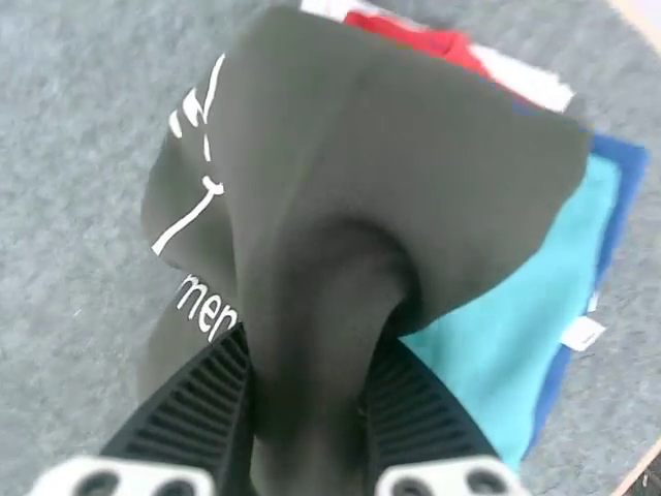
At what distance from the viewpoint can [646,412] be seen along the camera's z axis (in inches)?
10.31

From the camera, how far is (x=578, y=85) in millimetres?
266

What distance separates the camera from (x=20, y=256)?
24.3cm

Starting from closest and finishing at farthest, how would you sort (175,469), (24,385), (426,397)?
(175,469) < (426,397) < (24,385)

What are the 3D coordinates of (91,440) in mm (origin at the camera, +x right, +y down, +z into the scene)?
(-129, 99, 242)

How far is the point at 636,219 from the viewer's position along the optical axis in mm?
265

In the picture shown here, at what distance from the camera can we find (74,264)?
0.244 m

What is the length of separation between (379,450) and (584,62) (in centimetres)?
26.7

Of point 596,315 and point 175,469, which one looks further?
point 596,315

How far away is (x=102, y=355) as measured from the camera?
0.244 metres

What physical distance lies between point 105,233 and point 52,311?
1.91 inches

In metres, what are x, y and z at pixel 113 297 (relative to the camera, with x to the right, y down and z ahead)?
(-0.119, 0.025, 0.245)

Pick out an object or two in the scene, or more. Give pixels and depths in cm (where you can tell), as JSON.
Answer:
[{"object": "white shirt", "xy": [526, 83], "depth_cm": 26.0}, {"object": "dark shirt", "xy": [394, 164]}, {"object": "small white label", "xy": [584, 333], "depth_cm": 25.9}, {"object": "red shirt", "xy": [433, 40], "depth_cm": 23.7}]

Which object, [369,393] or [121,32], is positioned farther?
[121,32]

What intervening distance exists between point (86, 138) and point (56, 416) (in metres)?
0.146

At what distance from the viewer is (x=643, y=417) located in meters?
0.262

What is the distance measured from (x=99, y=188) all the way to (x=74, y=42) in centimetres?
8.0

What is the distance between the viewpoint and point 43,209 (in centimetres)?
24.5
